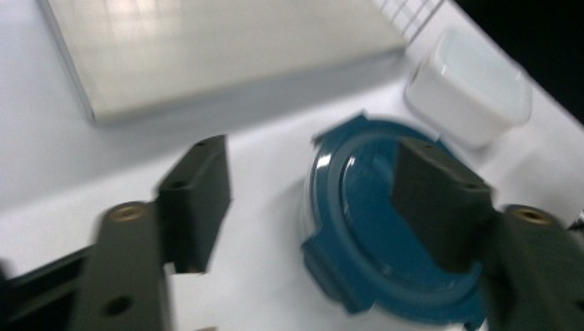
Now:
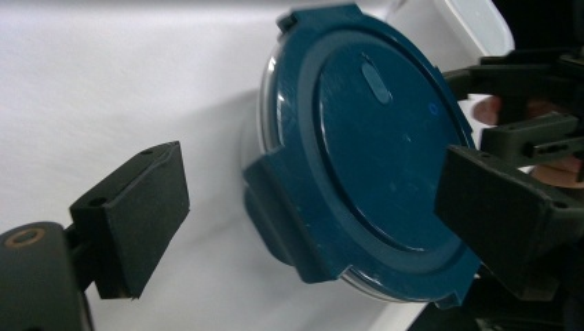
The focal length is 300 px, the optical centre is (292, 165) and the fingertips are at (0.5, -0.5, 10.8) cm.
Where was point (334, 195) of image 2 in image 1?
[360, 254]
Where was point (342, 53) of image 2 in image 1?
[358, 152]
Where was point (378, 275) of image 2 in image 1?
[397, 310]
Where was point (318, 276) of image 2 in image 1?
[354, 311]
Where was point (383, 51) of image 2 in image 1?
[391, 142]
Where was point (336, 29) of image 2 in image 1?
[352, 136]
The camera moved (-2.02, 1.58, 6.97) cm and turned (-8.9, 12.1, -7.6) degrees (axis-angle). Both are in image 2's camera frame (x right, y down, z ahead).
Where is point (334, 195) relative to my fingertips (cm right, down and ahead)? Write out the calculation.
In image 1: (360, 254)
Lens distortion: small
Without the rotation = (360, 254) rotated by (8.9, -12.1, 7.6) degrees = (286, 207)
Parallax in x = 286 − 334 = -48 px
Pixels from centre = 286 − 292 = -6 px
Depth = (focal length × move right − pixels from centre × move ahead) ÷ parallax = (300 × (-2.02) − (-6) × 6.97) ÷ (-48) = (-606 − (-41.82)) ÷ (-48) = -564.18 ÷ (-48) = 11.8 cm
Right of the camera = (x − centre x) × depth ÷ focal length = (334 − 292) × 11.8 ÷ 300 = 1.7 cm
Down from the camera = (y − centre y) × depth ÷ focal length = (195 − 165) × 11.8 ÷ 300 = 1.2 cm
From the fingertips = (right, down, depth) − fingertips = (1.7, 1.2, 11.8) − (0.5, -0.5, 10.8) = (1.2, 1.7, 1.0) cm
Would closing now pinch that exact spot? no
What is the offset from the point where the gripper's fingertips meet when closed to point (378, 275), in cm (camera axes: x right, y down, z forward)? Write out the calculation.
In image 1: (397, 310)
Lens distortion: small
Without the rotation = (397, 310) rotated by (8.9, -12.1, 7.6) degrees = (311, 259)
Parallax in x = 311 − 378 = -67 px
Pixels from centre = 311 − 292 = 19 px
Depth = (focal length × move right − pixels from centre × move ahead) ÷ parallax = (300 × (-2.02) − 19 × 6.97) ÷ (-67) = (-606 − 132.43) ÷ (-67) = -738.43 ÷ (-67) = 11.0 cm
Right of the camera = (x − centre x) × depth ÷ focal length = (378 − 292) × 11.0 ÷ 300 = 3.2 cm
Down from the camera = (y − centre y) × depth ÷ focal length = (275 − 165) × 11.0 ÷ 300 = 4.0 cm
From the fingertips = (right, down, depth) − fingertips = (3.2, 4.0, 11.0) − (0.5, -0.5, 10.8) = (2.7, 4.5, 0.2) cm
Would closing now pinch that exact spot? no
